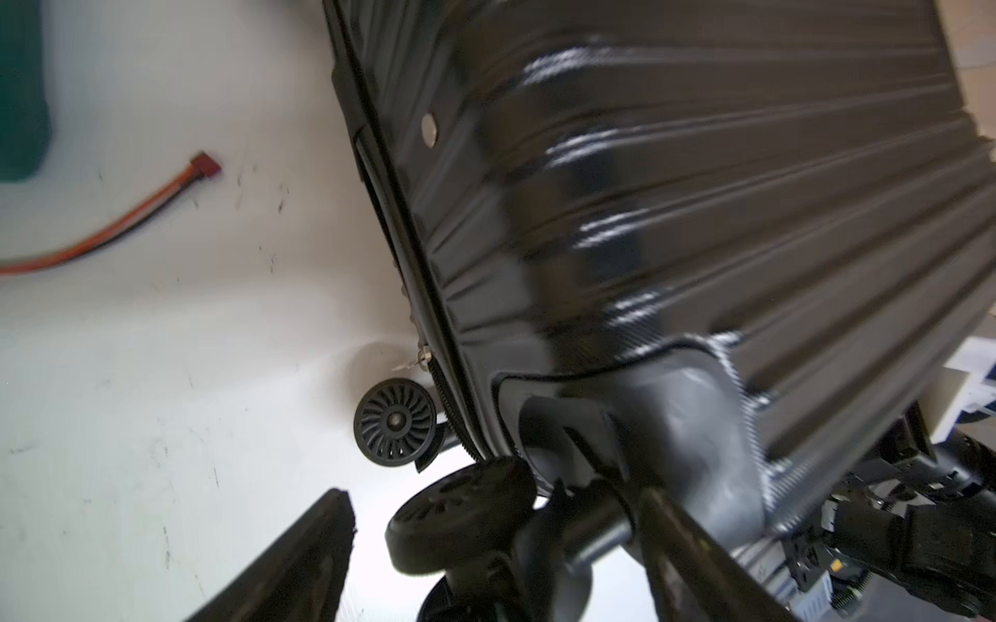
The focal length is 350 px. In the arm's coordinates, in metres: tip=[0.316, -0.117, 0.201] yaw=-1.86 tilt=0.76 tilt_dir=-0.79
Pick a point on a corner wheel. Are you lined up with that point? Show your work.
Corner wheel: at (464, 511)
Going straight down, the gripper lands at: (487, 498)
Gap right in the picture ≈ -0.006 m
Gap up in the picture ≈ -0.003 m
Picture right, in the arm's axes = (cos(yaw), sin(yaw)) = (cos(-1.86), sin(-1.86)) = (-0.285, -0.958)
Picture up, in the arm's axes = (-sin(yaw), cos(yaw)) = (0.958, -0.285)
Move = gap right × picture right + gap up × picture up = -0.006 × (-0.285, -0.958) + (-0.003) × (0.958, -0.285) = (-0.001, 0.007) m
New position = tip + move = (0.316, -0.117) + (-0.001, 0.007) = (0.315, -0.110) m
Distance to move = √((-0.001)² + 0.007²) = 0.007 m
Lined up (within 0.02 m)? 0.007 < 0.02, so yes
